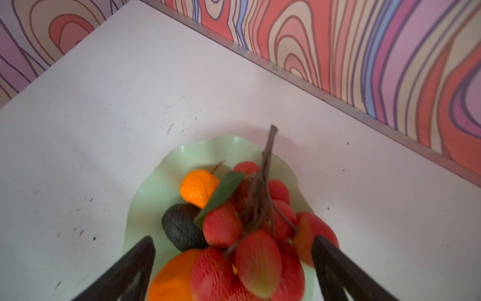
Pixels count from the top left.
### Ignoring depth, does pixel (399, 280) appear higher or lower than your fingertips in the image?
Lower.

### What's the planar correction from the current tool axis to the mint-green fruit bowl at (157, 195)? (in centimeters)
Left 10.0 cm, down 7.1 cm.

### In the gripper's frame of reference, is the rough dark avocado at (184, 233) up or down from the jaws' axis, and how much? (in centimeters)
Down 9.3 cm.

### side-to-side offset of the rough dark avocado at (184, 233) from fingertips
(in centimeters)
Left 5.7 cm.

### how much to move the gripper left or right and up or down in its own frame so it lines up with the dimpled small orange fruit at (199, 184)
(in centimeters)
Left 4.1 cm, down 5.1 cm.

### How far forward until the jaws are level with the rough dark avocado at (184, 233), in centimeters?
Around 8.2 cm.

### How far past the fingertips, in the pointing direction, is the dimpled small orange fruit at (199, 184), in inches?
Around 4.6 in.

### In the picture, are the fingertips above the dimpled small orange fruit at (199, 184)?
No.

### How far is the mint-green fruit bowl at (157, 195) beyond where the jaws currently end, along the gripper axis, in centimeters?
Around 12.2 cm.

